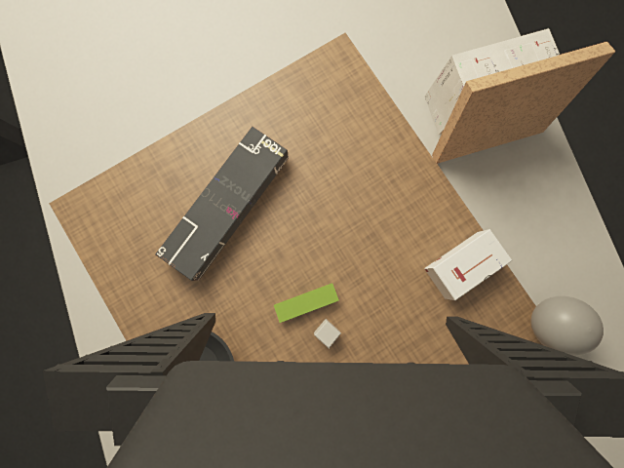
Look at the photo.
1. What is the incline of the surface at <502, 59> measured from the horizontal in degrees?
0°
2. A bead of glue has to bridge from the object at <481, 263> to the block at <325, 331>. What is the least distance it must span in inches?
4.4 inches
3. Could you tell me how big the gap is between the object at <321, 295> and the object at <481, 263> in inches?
3.9 inches
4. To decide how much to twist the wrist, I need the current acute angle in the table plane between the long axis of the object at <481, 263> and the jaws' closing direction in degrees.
34°
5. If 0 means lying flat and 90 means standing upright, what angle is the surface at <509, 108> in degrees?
75°
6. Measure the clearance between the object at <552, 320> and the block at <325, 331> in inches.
7.5 inches
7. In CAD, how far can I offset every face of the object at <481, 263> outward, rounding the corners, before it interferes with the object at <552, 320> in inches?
2.0 inches
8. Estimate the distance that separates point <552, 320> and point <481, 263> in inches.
3.1 inches
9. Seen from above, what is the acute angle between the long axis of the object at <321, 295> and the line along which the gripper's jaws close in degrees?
21°
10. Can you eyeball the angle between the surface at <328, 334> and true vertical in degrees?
90°
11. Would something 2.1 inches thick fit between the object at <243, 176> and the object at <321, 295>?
Yes
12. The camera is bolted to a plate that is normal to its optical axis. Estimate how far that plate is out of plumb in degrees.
83°
